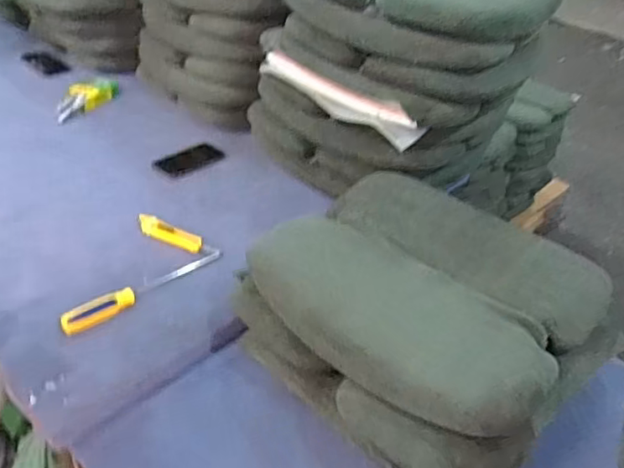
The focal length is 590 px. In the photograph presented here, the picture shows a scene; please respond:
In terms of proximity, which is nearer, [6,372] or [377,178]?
[6,372]

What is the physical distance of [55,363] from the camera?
33.88 inches

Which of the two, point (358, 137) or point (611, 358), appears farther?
point (358, 137)

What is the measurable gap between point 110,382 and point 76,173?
0.607 metres

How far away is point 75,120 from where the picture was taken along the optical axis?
145.7 cm

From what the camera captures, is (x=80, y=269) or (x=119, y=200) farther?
(x=119, y=200)

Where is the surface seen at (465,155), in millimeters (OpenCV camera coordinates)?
(329, -169, 1272)

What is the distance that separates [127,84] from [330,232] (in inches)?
38.61

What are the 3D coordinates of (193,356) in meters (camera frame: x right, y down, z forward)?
(-0.182, 0.189, 0.908)

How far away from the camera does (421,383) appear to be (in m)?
0.718

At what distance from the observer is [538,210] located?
2.724 metres

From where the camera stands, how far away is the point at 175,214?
4.005 ft

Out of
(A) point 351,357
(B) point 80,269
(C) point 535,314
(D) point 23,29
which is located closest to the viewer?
(A) point 351,357

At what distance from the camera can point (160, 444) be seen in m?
0.797

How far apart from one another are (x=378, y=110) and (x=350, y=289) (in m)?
0.417

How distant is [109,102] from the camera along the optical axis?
155.6 centimetres

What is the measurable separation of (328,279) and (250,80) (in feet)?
2.315

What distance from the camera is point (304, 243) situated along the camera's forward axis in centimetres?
89.0

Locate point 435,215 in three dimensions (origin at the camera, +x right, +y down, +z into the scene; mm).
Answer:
(215, -31, 1027)

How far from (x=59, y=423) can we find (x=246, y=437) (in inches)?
9.97

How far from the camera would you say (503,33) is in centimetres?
104.7

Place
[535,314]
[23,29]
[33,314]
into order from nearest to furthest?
[535,314]
[33,314]
[23,29]

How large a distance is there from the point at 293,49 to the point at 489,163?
120.5cm
